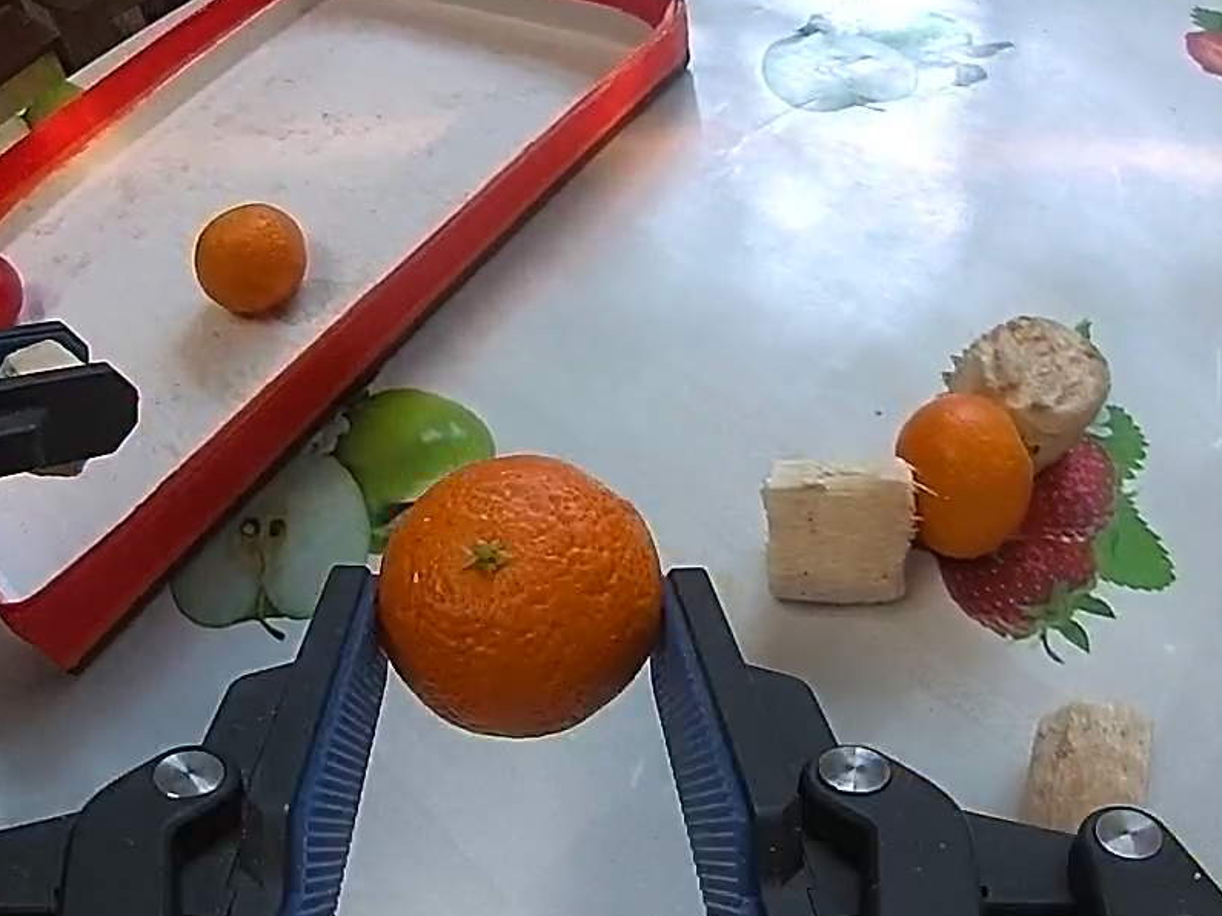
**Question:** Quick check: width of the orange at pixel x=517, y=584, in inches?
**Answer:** 1.3 in

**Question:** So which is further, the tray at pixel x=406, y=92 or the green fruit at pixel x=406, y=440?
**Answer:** the tray

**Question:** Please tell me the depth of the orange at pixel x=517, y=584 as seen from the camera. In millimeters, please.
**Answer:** 104 mm

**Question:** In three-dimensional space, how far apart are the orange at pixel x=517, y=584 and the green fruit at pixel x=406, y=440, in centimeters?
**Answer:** 14.8 cm

